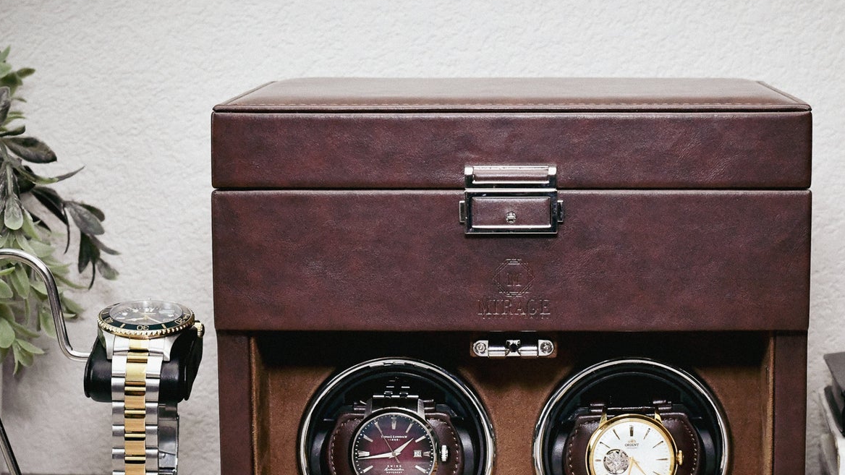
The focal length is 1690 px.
> The length of the leather lid located at (513, 133) is what?
9.5 in
> what's the real distance the brown leather watch cushion located at (346, 467) to the watch winder cup located at (396, 452)
0.9 in
> So how far away from us is the brown leather watch winder box located at (513, 371) in this picture?
28.8 in
